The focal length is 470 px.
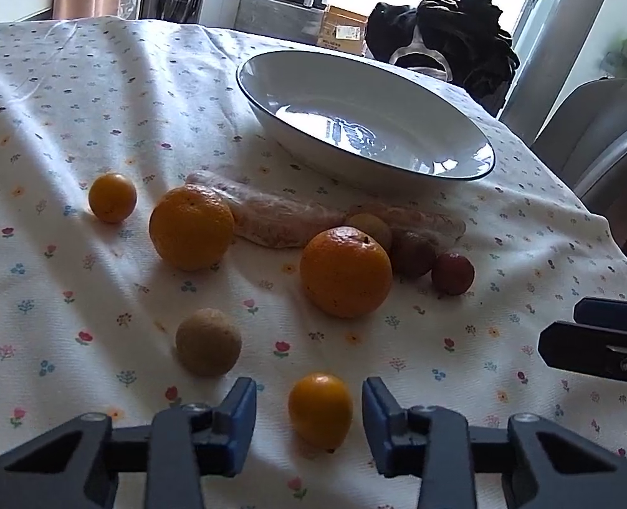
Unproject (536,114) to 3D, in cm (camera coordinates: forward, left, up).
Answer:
(127.8, -69.2, 44.3)

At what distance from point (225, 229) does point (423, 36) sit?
1.213 m

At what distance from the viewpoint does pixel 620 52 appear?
110.4 centimetres

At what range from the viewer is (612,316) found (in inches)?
8.59

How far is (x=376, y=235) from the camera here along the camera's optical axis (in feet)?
0.804

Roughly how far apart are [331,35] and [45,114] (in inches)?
93.38

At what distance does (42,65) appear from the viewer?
345 mm

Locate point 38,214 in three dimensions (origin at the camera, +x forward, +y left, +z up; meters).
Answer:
(0.210, 0.142, 0.022)

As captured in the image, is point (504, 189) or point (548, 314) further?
point (504, 189)

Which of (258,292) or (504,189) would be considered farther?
(504,189)

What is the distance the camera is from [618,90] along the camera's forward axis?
3.418 ft

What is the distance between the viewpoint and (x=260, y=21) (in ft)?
8.637

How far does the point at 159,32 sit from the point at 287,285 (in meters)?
0.393

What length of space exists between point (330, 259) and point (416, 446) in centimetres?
12.1

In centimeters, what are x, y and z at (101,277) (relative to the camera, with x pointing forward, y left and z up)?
(19.1, 9.4, -0.9)

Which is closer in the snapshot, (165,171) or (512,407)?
(512,407)

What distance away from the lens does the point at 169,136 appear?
29.1cm

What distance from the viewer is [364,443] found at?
172 millimetres

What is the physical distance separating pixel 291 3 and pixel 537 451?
2.999 meters

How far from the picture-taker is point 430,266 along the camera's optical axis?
0.251 m

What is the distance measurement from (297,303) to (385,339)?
45 millimetres

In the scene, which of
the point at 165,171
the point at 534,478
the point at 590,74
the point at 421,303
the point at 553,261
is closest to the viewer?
the point at 534,478

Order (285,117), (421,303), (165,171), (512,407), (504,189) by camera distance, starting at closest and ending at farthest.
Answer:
(512,407) < (421,303) < (165,171) < (285,117) < (504,189)
